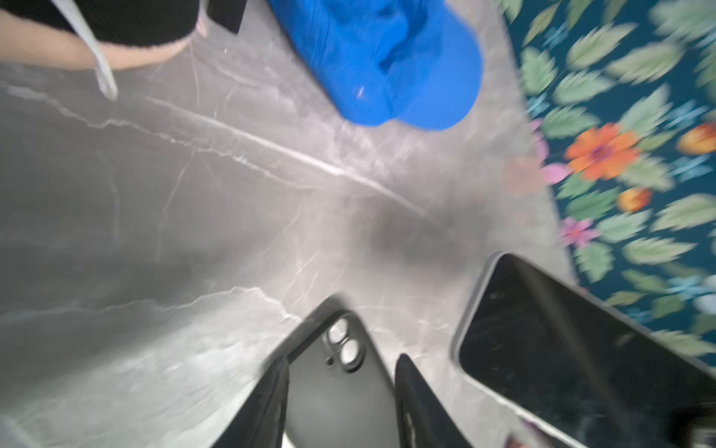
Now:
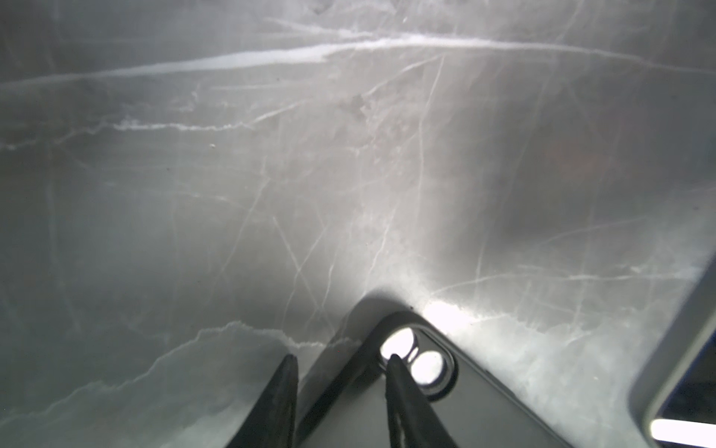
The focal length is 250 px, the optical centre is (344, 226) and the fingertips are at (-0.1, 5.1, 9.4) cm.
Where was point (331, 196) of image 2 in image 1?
[326, 237]
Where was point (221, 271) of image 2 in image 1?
[259, 255]
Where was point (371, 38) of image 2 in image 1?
[358, 175]
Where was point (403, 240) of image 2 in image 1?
[353, 273]
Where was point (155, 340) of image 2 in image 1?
[204, 283]
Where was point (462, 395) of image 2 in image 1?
[363, 374]
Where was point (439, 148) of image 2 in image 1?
[375, 235]
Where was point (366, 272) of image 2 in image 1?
[332, 283]
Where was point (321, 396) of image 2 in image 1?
[290, 354]
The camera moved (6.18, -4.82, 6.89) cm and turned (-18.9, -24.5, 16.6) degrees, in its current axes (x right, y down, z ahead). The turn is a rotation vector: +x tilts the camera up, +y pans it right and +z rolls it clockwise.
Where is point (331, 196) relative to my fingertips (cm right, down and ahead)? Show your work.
Same point in image 1: (326, 237)
Lens distortion: small
Without the rotation = (326, 237) rotated by (18.9, 24.5, -16.6) degrees = (429, 139)
Parallax in x = 429 − 331 = 98 px
Pixels from centre = 429 − 344 = 85 px
Depth = (focal length × move right − pixels from centre × move ahead) / parallax = (250 × 6.18 − 85 × 6.89) / 98 = (1545 − 585.65) / 98 = 959.35 / 98 = 9.8 cm
Right of the camera = (x − centre x) × depth / focal length = (331 − 344) × 9.8 / 250 = -0.5 cm
Down from the camera = (y − centre y) × depth / focal length = (196 − 226) × 9.8 / 250 = -1.2 cm
From the fingertips = (right, down, depth) − fingertips = (-0.5, -1.2, 9.8) − (-0.1, 5.1, 9.4) = (-0.4, -6.3, 0.4) cm
Would closing now pinch that exact spot? no
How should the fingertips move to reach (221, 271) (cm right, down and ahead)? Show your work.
Same point in image 1: (259, 255)
Lens distortion: small
Without the rotation = (259, 255) rotated by (18.9, 24.5, -16.6) degrees = (368, 179)
Parallax in x = 368 − 221 = 147 px
Pixels from centre = 368 − 344 = 24 px
Depth = (focal length × move right − pixels from centre × move ahead) / parallax = (250 × 6.18 − 24 × 6.89) / 147 = (1545 − 165.36) / 147 = 1379.64 / 147 = 9.4 cm
Right of the camera ≈ -4.6 cm
Down from the camera ≈ 1.5 cm
From the fingertips = (right, down, depth) − fingertips = (-4.6, 1.5, 9.4) − (-0.1, 5.1, 9.4) = (-4.5, -3.6, 0.0) cm
Would closing now pinch that exact spot? no
